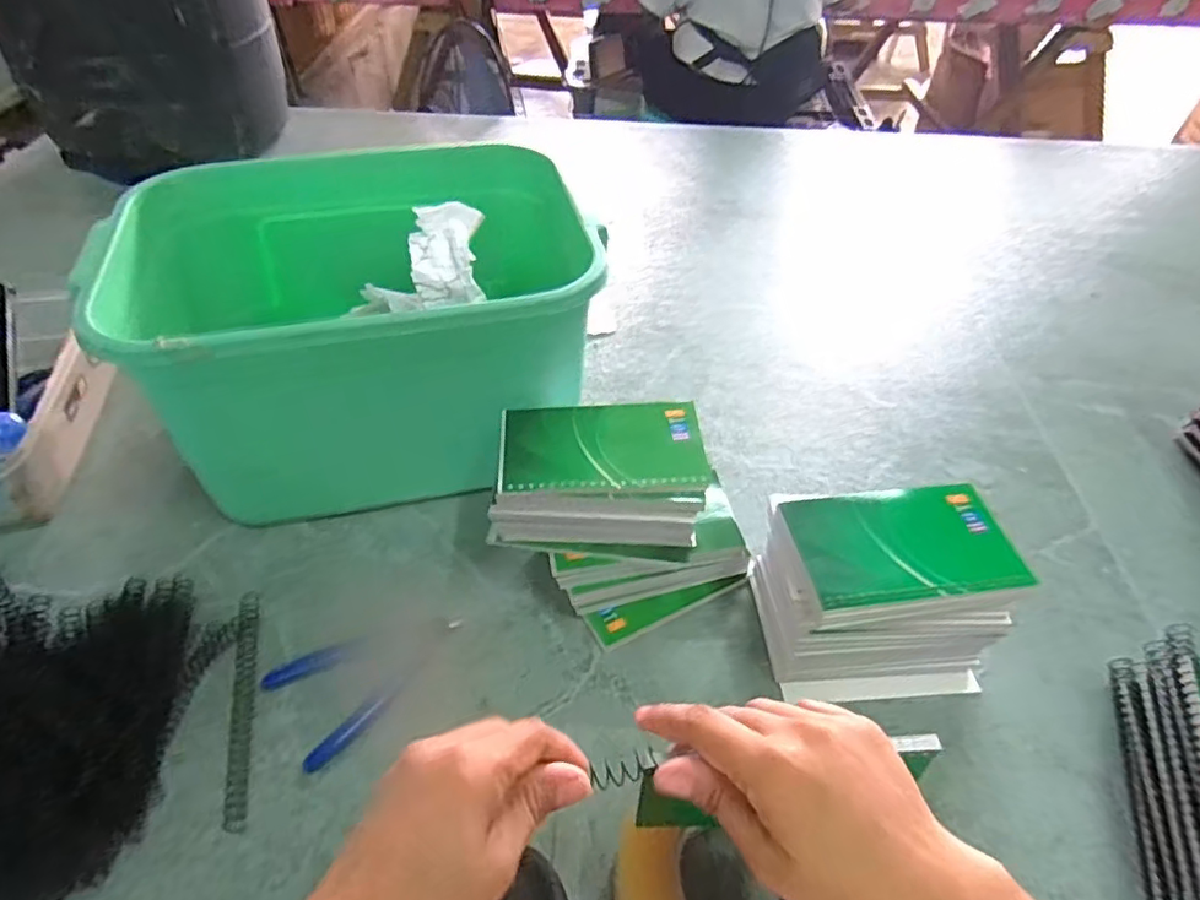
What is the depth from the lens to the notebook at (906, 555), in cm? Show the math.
Edge pixels: (776, 506), (1037, 581)
Physical size parallel to the image plane ~ 16.2 cm
Size in pixels = sqrt((1037 - 776)**2 + (581 - 506)**2) = 272 px
Focal length ~ 720 px
Distance from the camera = focal length * physical size / size in pixels = 720 * 16.2 / 272 = 42.9 cm
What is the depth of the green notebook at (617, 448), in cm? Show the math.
Edge pixels: (499, 450), (705, 450)
Physical size parallel to the image plane ~ 13.6 cm
Size in pixels = 705 - 499 = 206 px
Distance from the camera = focal length * physical size / size in pixels = 720 * 13.6 / 206 = 47.5 cm
